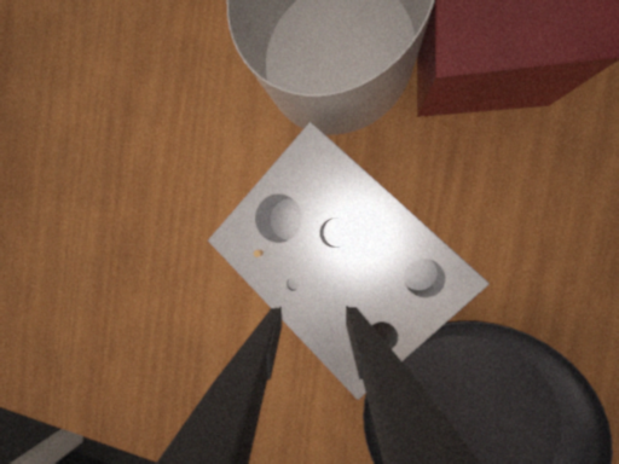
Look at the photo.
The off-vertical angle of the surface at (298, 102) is 0°.
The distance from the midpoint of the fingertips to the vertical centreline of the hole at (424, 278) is 7.0cm.
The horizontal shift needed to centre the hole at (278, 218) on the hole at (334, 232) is 4.7cm.
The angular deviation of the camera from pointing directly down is 12°.
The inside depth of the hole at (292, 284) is 0.6cm.
